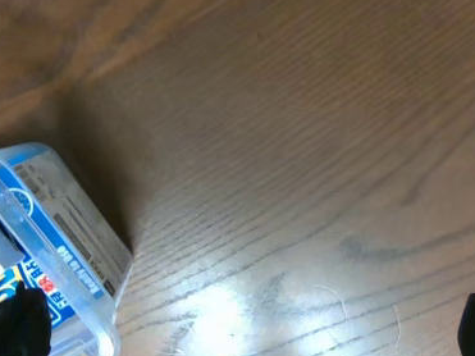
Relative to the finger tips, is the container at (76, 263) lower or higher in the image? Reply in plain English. The container at (76, 263) is higher in the image.
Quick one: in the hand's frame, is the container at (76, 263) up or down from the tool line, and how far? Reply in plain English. The up/down offset of the container at (76, 263) from the tool axis, in the end effector's frame, is 6.2 centimeters down.
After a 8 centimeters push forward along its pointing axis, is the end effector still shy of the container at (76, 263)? Yep.
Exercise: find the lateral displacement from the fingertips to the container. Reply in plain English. With respect to the gripper tips, the lateral displacement of the container is 9.4 centimeters to the left.
